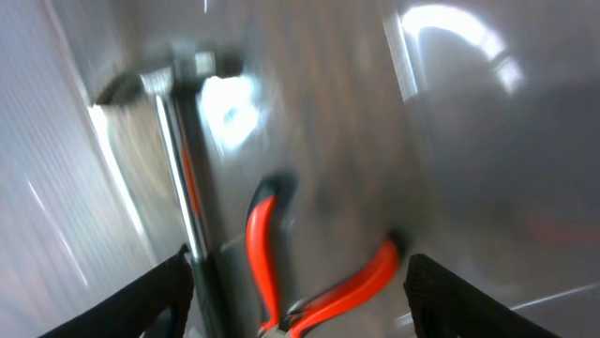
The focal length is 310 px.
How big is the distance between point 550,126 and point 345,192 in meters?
0.106

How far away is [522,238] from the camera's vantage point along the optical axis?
15.9 cm

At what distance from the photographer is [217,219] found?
0.161 metres

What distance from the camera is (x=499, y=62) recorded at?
0.143m

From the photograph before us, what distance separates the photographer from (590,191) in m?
0.153

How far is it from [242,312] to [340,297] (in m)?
0.057

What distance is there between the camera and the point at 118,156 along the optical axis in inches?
6.24

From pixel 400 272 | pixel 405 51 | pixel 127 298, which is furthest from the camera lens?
pixel 400 272

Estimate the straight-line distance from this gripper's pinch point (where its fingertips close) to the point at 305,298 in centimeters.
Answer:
8.1

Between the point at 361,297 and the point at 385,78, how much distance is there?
109mm

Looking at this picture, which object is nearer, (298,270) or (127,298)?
(127,298)

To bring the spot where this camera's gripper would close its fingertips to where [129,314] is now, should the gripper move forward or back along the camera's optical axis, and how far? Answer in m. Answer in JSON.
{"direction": "back", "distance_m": 0.029}

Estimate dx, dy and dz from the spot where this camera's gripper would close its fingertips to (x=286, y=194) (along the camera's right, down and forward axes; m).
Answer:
(-0.005, -0.021, 0.062)

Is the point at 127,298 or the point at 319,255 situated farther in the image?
the point at 319,255

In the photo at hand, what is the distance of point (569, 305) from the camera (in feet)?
0.538

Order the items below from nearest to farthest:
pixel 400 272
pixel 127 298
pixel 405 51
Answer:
1. pixel 127 298
2. pixel 405 51
3. pixel 400 272

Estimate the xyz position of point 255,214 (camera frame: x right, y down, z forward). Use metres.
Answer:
(-0.020, 0.022, 0.145)

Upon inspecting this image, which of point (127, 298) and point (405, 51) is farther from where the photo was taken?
point (405, 51)

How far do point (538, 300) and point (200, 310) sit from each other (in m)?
0.186

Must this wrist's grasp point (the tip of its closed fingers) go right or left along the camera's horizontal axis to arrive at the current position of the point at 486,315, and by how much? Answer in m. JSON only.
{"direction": "right", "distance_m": 0.039}

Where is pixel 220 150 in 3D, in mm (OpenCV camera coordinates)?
(-39, -9, 154)

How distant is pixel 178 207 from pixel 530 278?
0.192 meters

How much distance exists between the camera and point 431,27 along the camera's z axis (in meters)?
0.140

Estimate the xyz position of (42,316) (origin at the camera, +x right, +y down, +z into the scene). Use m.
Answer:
(-0.151, 0.089, 0.179)

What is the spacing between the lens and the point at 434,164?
0.153 metres

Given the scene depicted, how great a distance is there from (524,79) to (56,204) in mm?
250

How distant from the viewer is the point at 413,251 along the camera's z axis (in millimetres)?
160
